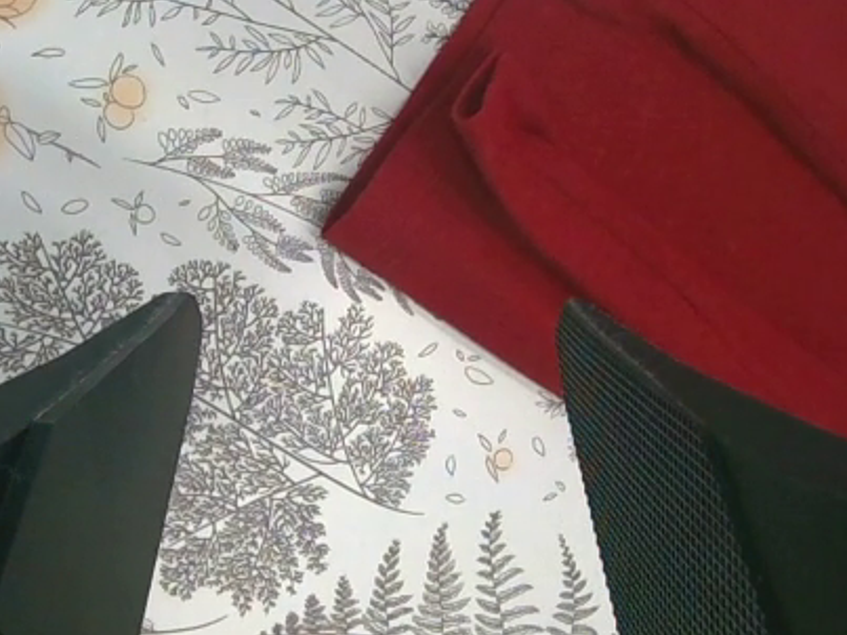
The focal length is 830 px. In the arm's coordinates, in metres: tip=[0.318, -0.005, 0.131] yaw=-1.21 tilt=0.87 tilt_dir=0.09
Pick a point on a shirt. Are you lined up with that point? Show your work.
Shirt: at (774, 62)
Going straight down, the gripper lands at: (264, 257)
Gap right in the image ≈ 0.176 m
Gap up in the image ≈ 0.067 m
Image right, in the arm's axes = (cos(yaw), sin(yaw)) = (cos(-1.21), sin(-1.21)) = (0.353, -0.936)
Image up, in the arm's axes = (-sin(yaw), cos(yaw)) = (0.936, 0.353)
Move = gap right × image right + gap up × image up = 0.176 × (0.353, -0.936) + 0.067 × (0.936, 0.353) = (0.125, -0.141) m
New position = tip + move = (0.318, -0.005) + (0.125, -0.141) = (0.443, -0.146) m
Length of the move = √(0.125² + (-0.141)²) = 0.188 m
Lined up (within 0.02 m)? 0.188 ≥ 0.02, so no
